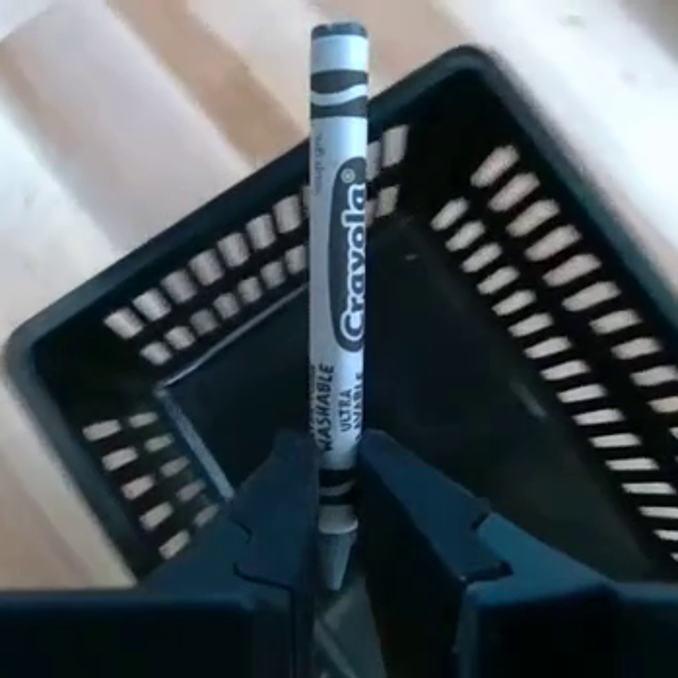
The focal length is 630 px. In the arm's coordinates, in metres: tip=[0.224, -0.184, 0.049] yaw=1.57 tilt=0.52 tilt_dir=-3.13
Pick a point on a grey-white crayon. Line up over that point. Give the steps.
Grey-white crayon: pixel (346, 280)
Going straight down, the gripper lands at: (324, 455)
Gap right in the image ~ -0.002 m
Gap up in the image ~ 0.023 m
Image right, in the arm's axes = (cos(yaw), sin(yaw)) = (cos(1.57), sin(1.57)) = (0.001, 1.000)
Image up, in the arm's axes = (-sin(yaw), cos(yaw)) = (-1.000, 0.001)
Move = gap right * image right + gap up * image up = -0.002 * (0.001, 1.000) + 0.023 * (-1.000, 0.001) = (-0.023, -0.002) m
Target = tip + move = (0.224, -0.184) + (-0.023, -0.002) = (0.201, -0.186) m
Distance to move = sqrt((-0.023)**2 + (-0.002)**2) = 0.023 m
Already lined up (within 0.02 m)? 0.023 >= 0.02, so no
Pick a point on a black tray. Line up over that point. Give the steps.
Black tray: pixel (554, 387)
Going straight down, the gripper lands at: (324, 455)
Gap right in the image ~ 0.059 m
Gap up in the image ~ 0.017 m
Image right, in the arm's axes = (cos(yaw), sin(yaw)) = (cos(1.57), sin(1.57)) = (0.001, 1.000)
Image up, in the arm's axes = (-sin(yaw), cos(yaw)) = (-1.000, 0.001)
Move = gap right * image right + gap up * image up = 0.059 * (0.001, 1.000) + 0.017 * (-1.000, 0.001) = (-0.017, 0.059) m
Target = tip + move = (0.224, -0.184) + (-0.017, 0.059) = (0.207, -0.125) m
Distance to move = sqrt((-0.017)**2 + 0.059**2) = 0.061 m
Already lined up (within 0.02 m)? 0.061 >= 0.02, so no
